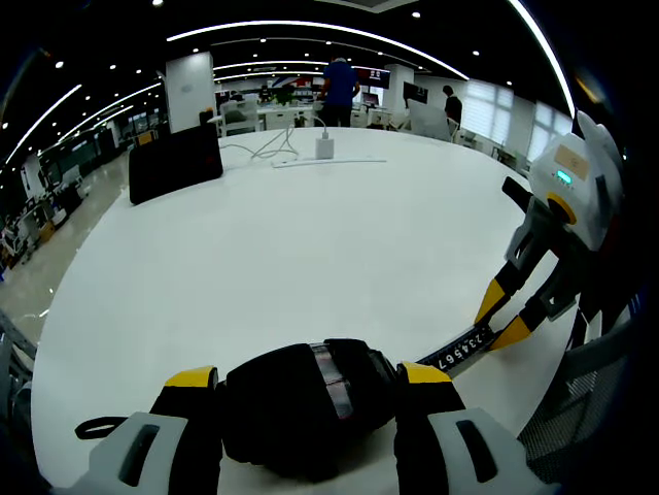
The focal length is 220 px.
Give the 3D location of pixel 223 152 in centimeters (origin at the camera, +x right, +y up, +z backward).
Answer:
(-30.5, 35.0, -60.4)

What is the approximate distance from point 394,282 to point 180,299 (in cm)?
21.4

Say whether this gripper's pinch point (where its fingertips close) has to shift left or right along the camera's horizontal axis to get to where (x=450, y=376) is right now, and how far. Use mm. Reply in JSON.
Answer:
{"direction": "right", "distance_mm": 102}

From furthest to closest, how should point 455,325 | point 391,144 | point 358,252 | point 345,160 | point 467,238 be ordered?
point 391,144 → point 345,160 → point 467,238 → point 358,252 → point 455,325

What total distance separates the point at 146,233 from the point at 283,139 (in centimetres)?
60.9

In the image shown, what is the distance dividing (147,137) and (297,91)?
394.8 cm

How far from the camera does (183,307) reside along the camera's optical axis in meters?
0.178

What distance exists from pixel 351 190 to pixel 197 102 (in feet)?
18.833

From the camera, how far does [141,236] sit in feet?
0.856

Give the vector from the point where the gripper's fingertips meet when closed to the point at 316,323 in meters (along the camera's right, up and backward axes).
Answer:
(-0.005, 0.007, -0.060)

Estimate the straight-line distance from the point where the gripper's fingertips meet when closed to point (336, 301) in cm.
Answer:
8.1

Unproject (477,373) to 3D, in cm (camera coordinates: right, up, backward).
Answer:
(13.5, -9.6, -13.3)

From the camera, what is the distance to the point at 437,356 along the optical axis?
0.137m

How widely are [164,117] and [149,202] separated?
578.4 centimetres

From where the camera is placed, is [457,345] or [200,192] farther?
[200,192]

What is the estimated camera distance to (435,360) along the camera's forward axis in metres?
0.135

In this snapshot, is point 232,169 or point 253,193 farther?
point 232,169

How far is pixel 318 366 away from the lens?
2.70 inches

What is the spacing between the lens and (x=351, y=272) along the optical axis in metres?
0.220

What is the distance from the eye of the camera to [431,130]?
4.117ft

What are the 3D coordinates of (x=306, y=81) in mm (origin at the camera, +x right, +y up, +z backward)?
(-301, 4457, -4174)

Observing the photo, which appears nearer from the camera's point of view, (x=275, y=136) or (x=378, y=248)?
(x=378, y=248)

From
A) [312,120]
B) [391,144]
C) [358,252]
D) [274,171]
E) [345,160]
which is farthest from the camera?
[312,120]

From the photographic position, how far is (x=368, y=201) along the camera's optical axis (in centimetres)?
34.0

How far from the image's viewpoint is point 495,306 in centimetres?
15.1

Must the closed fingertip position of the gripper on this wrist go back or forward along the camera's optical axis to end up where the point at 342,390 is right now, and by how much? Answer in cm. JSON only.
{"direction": "back", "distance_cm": 5.1}

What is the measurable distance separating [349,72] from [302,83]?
2955 mm
